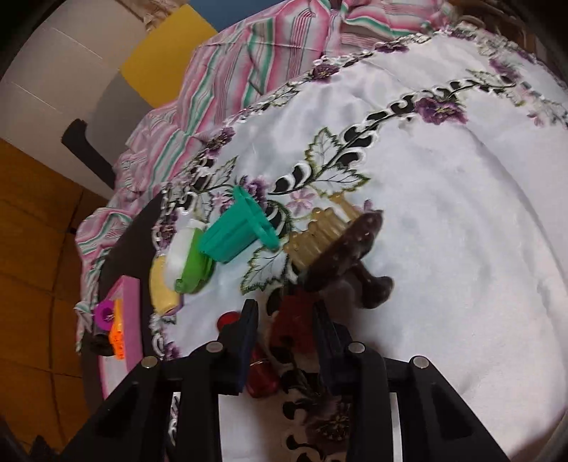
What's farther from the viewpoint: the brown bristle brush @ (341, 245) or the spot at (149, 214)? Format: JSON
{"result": "spot at (149, 214)"}
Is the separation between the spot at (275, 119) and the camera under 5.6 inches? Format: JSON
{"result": false}
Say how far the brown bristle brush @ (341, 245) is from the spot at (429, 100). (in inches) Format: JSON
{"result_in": 8.1}
